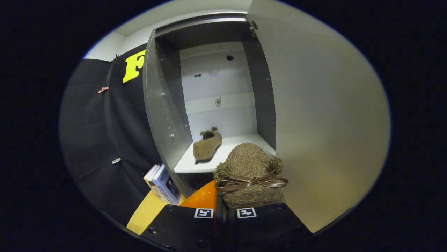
Checking: how far is the shoe cabinet at pixel (164, 104) from my camera right now?
A. 312 mm
B. 623 mm
Answer:
A
Checking: how far is the white shelf at pixel (188, 165) from my camera right now?
A. 325 mm
B. 748 mm
C. 1136 mm
D. 493 mm
Answer:
A
Checking: how far is the surface at (146, 86) from my camera right now?
A. 330 mm
B. 211 mm
Answer:
B
Checking: how far is the surface at (272, 144) from my camera right now?
A. 1592 mm
B. 375 mm
C. 773 mm
Answer:
B
Checking: how far is the surface at (239, 61) from my camera right now?
A. 811 mm
B. 479 mm
C. 1376 mm
D. 282 mm
Answer:
B
Checking: how far is the surface at (225, 137) from my camera right now?
A. 578 mm
B. 265 mm
Answer:
A
